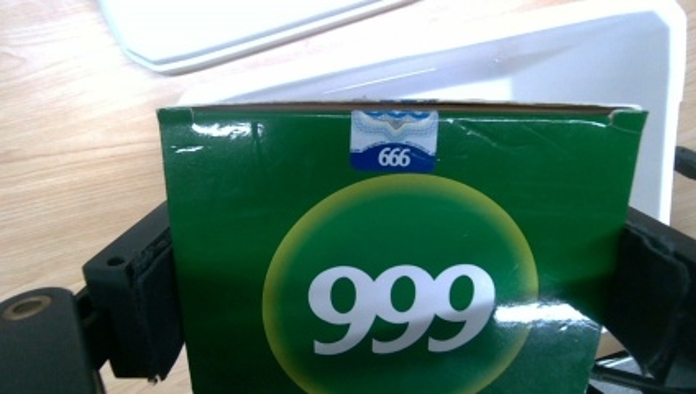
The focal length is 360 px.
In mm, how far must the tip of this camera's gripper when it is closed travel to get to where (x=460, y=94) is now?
212

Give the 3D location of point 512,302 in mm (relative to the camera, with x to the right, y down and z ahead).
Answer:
(34, 22, 74)

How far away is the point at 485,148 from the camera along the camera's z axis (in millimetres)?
65

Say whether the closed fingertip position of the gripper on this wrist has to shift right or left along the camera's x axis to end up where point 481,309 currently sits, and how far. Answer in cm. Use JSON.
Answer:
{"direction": "right", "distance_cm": 1.8}

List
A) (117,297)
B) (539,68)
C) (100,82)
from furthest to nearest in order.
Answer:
(539,68) > (100,82) > (117,297)

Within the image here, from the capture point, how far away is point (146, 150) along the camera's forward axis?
262 mm

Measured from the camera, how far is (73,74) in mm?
242

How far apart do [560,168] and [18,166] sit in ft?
1.088

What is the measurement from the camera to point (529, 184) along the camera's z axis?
68mm

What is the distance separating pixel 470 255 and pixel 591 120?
1.31 inches

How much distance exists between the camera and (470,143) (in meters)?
0.065

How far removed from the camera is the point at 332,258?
70 mm

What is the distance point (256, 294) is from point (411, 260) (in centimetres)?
3.2

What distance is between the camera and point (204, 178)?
0.065 meters

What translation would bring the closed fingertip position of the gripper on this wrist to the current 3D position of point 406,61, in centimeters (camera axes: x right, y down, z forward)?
(3.4, -11.0, 15.6)

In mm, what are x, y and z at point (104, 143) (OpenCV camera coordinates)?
(-177, -39, 257)

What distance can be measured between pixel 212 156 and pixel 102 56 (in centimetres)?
24.6

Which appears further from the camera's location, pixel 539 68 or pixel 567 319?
pixel 539 68

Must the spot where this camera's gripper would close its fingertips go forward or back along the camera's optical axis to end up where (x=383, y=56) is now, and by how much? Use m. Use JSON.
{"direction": "forward", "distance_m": 0.156}

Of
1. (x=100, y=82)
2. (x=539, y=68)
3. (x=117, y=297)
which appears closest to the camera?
(x=117, y=297)

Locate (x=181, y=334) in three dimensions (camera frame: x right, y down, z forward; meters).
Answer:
(-0.036, 0.029, 0.076)

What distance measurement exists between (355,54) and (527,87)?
0.475 feet

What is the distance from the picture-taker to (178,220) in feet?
0.221

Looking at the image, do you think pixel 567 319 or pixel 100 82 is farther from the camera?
pixel 100 82

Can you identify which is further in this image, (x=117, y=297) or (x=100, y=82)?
(x=100, y=82)

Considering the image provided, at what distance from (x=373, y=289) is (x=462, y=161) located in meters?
0.030

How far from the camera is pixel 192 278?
7.1cm
